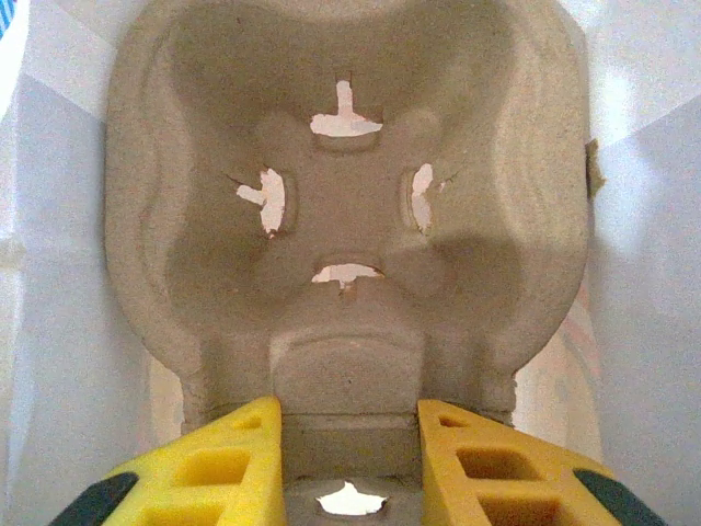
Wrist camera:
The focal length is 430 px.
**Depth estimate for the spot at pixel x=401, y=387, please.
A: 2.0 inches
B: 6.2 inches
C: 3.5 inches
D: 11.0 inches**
C

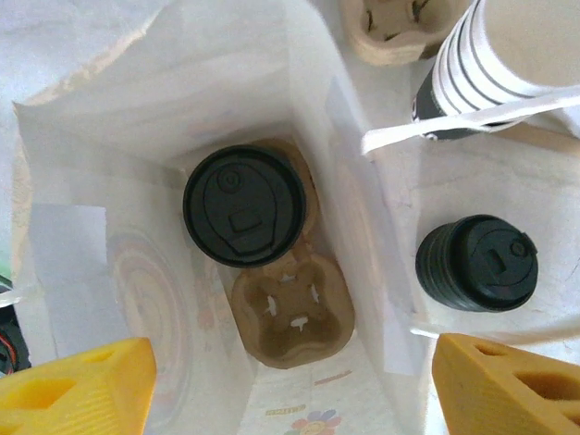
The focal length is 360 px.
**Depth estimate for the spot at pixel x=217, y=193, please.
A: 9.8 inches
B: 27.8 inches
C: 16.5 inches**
A

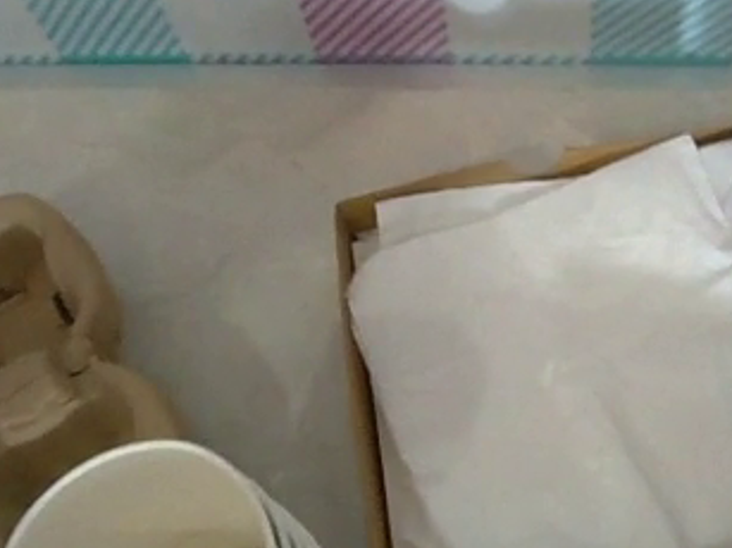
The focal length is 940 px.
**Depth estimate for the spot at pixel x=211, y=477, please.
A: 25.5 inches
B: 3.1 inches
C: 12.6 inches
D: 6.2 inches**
C

